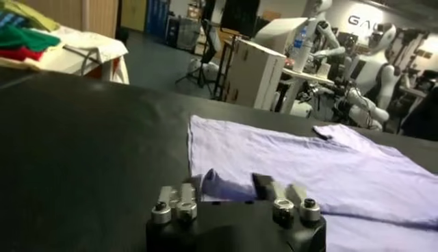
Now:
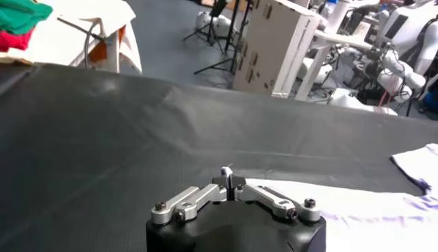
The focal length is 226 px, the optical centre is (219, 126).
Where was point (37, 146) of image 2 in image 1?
[39, 112]
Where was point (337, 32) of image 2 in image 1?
[304, 71]
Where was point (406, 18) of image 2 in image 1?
[364, 62]
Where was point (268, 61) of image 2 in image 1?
[246, 95]
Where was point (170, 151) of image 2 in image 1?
[136, 124]
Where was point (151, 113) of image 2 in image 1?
[127, 103]
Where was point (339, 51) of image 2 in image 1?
[313, 90]
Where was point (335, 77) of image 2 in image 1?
[316, 116]
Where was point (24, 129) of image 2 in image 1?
[30, 103]
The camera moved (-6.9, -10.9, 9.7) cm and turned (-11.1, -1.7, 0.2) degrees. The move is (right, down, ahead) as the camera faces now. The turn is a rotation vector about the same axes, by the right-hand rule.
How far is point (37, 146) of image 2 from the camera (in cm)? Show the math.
Match in image 1: (39, 112)
Lens distortion: small
Corrected for the turn = (39, 112) rotated by (11.1, 1.7, -0.2) degrees = (44, 68)
Parallax in y = 68 - 146 = -78 px
Pixels from centre = 68 - 126 = -58 px
Depth = (focal length · move down - pixels from centre · move ahead) / parallax = (226 · (-10.9) - (-58) · 9.7) / (-78) = (-2463.4 - (-562.6)) / (-78) = -1900.8 / (-78) = 24.4 cm
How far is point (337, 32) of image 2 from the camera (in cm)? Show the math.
Match in image 1: (304, 71)
Lens distortion: small
Corrected for the turn = (304, 71) rotated by (11.1, 1.7, -0.2) degrees = (318, 20)
Parallax in x = 318 - 337 = -19 px
Pixels from centre = 318 - 219 = 99 px
Depth = (focal length · move right - pixels from centre · move ahead) / parallax = (226 · (-6.9) - 99 · 9.7) / (-19) = (-1559.4 - 960.3) / (-19) = -2519.7 / (-19) = 132.6 cm
